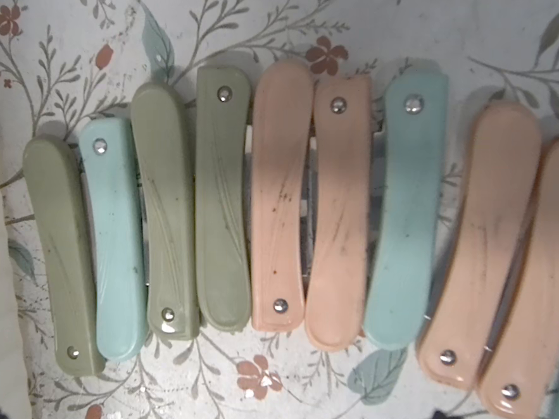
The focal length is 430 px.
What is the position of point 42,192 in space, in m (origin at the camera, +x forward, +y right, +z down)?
(0.171, -0.102, -0.007)

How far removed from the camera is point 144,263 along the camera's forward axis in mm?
175

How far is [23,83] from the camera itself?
0.176 metres

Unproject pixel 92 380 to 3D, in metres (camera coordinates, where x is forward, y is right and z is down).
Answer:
(0.189, -0.087, 0.074)

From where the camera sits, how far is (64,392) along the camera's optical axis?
0.191 meters

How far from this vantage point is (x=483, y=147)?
6.29 inches

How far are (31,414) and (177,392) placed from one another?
74 millimetres

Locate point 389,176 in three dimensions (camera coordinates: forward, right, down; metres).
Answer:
(0.164, 0.039, -0.011)

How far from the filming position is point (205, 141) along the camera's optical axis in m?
0.165

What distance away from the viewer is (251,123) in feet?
0.552

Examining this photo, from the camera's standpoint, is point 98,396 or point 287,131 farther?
point 98,396

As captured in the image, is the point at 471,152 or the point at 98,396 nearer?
the point at 471,152

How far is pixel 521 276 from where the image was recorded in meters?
0.168

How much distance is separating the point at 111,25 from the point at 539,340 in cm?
20.2

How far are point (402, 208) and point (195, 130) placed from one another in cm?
8.5

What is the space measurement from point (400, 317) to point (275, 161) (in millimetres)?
72

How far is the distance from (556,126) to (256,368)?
0.144 meters

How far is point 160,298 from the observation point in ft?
0.570

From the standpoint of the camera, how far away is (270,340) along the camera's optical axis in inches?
7.19

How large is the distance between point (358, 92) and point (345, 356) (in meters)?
0.099
